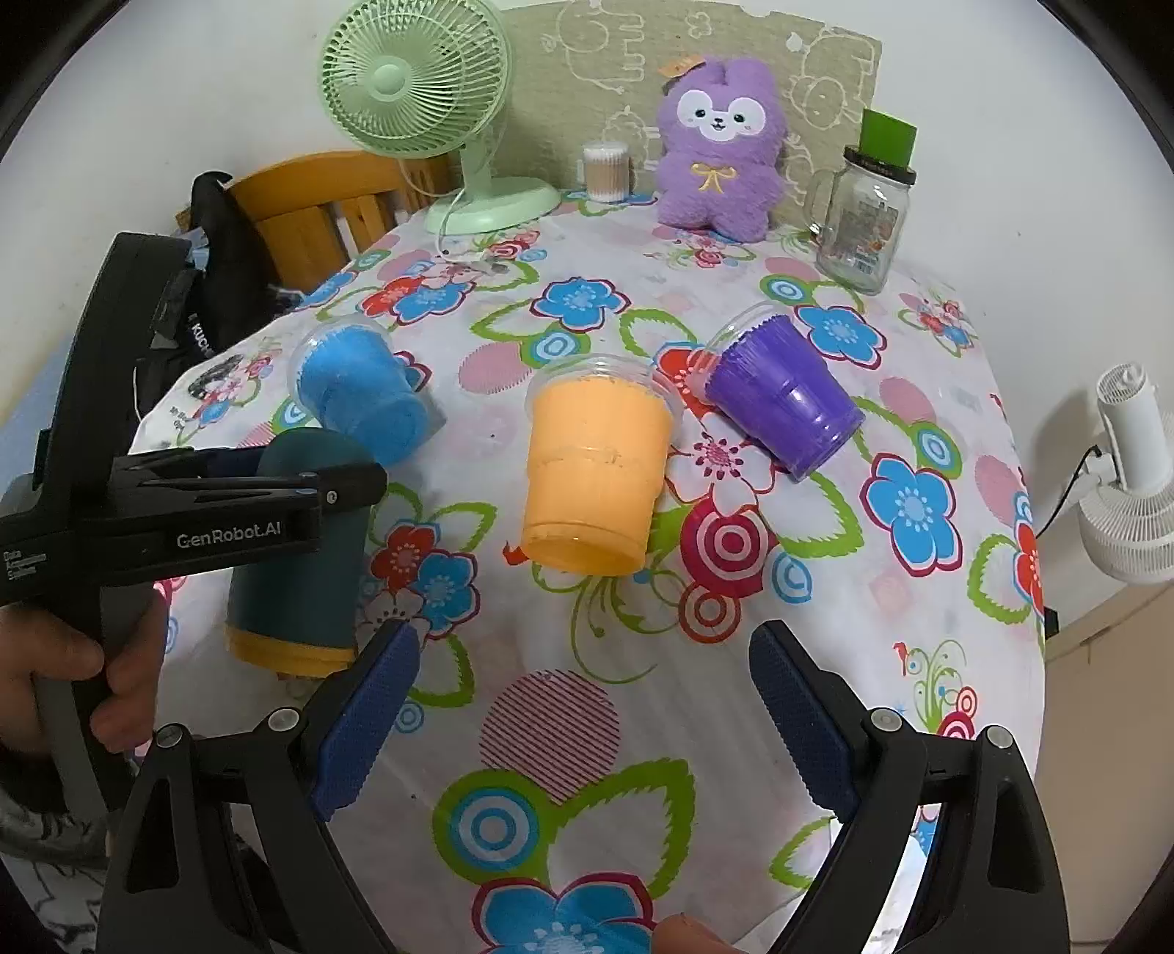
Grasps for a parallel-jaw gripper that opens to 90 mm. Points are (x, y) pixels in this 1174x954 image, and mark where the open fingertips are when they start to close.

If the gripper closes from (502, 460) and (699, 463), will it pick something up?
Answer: Yes

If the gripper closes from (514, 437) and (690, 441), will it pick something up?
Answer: Yes

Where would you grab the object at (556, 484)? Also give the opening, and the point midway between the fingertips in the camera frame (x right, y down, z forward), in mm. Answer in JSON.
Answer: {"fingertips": [[506, 476], [693, 470]], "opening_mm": 83, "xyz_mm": [7, -13, 198]}

